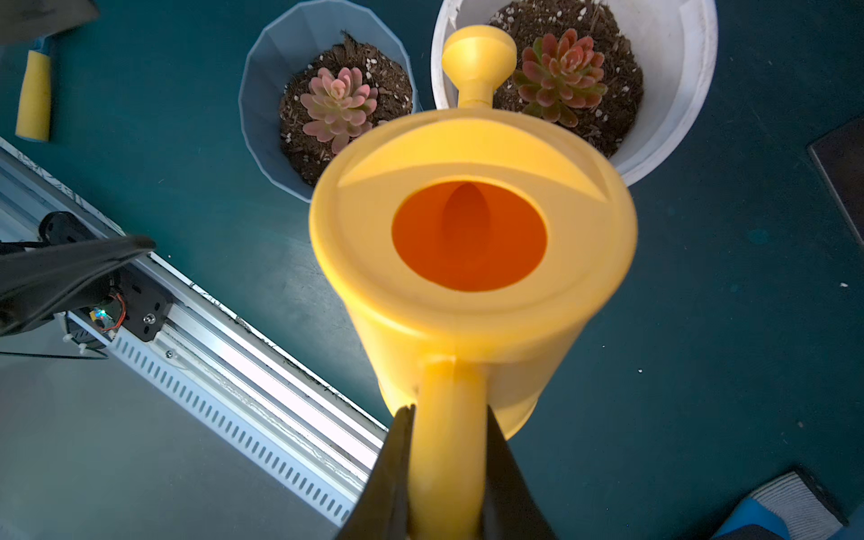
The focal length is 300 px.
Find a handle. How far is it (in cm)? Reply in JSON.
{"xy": [448, 439], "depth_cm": 5.7}
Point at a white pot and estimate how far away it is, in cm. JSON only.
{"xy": [670, 29], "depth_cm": 19.8}
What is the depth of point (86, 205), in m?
0.403
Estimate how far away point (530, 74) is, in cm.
21.5
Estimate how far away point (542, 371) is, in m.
0.079
